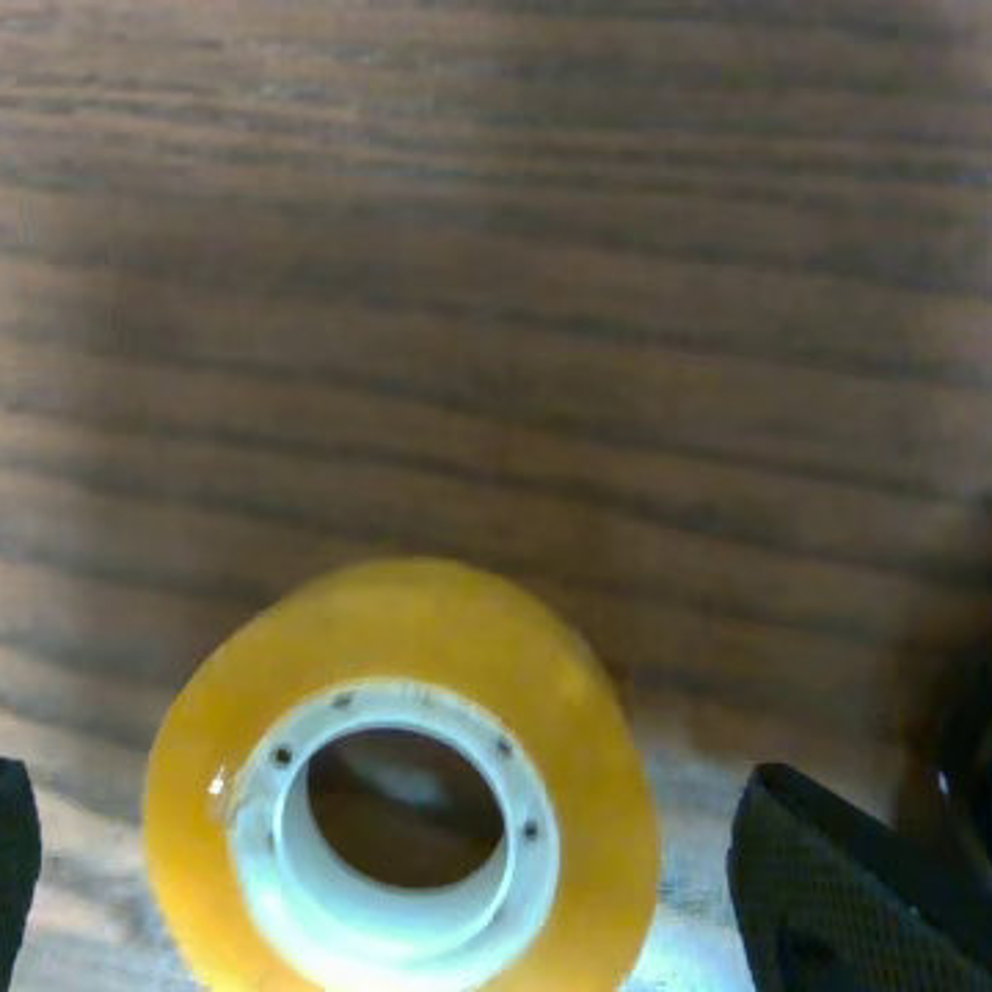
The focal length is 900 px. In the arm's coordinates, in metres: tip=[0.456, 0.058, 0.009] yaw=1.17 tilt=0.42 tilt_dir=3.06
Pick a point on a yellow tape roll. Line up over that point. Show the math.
Yellow tape roll: pixel (409, 637)
Where the gripper would land: (387, 760)
Offset right in the image ≈ 0.005 m
Offset up in the image ≈ 0.019 m
Image right, in the arm's axes = (cos(yaw), sin(yaw)) = (cos(1.17), sin(1.17)) = (0.390, 0.921)
Image up, in the arm's axes = (-sin(yaw), cos(yaw)) = (-0.921, 0.390)
Move = offset right * image right + offset up * image up = 0.005 * (0.390, 0.921) + 0.019 * (-0.921, 0.390) = (-0.016, 0.012) m
Target = tip + move = (0.456, 0.058) + (-0.016, 0.012) = (0.440, 0.070) m
Distance to move = sqrt((-0.016)^2 + 0.012^2) = 0.02000 m
Already lined up (within 0.02 m)? 0.02000 >= 0.02, so no
